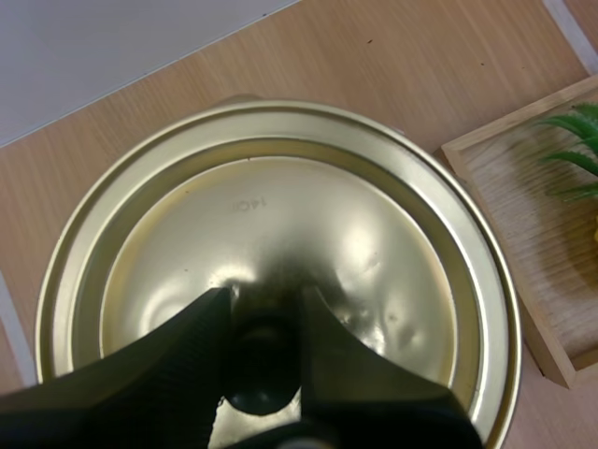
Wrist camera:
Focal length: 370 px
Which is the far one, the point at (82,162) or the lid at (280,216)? The point at (82,162)
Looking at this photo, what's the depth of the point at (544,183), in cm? 23.5 cm
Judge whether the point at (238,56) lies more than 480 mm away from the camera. No
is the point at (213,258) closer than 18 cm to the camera Yes
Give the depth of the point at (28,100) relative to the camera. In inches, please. 10.6 in
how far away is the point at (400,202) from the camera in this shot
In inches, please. 5.7 in
